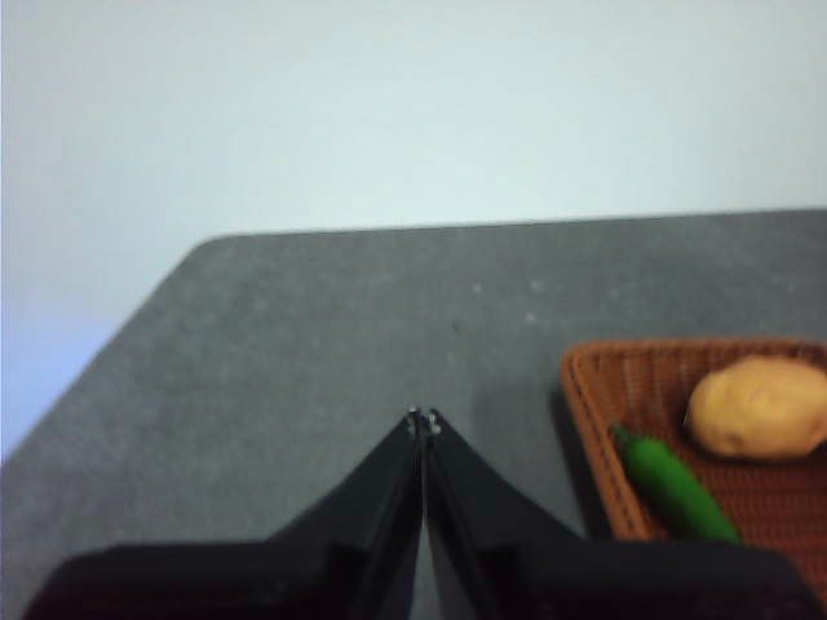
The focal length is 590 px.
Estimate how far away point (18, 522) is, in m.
0.383
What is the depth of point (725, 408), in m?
0.366
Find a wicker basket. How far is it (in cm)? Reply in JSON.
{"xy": [636, 384], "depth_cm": 43.2}
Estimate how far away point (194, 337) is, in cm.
57.9
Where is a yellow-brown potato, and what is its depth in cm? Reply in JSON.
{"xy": [759, 407], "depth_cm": 35.6}
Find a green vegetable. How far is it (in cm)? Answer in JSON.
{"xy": [664, 481], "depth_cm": 34.1}
